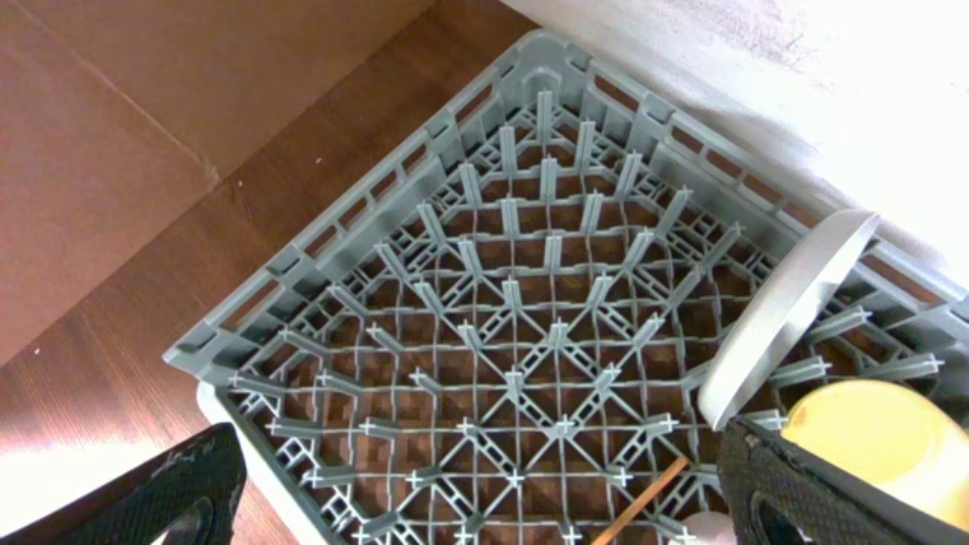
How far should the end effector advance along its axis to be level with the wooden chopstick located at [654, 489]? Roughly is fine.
Approx. 21 centimetres

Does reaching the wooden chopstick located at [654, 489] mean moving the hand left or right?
Right

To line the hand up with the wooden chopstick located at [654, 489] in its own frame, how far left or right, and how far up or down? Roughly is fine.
14 centimetres right, then 26 centimetres down

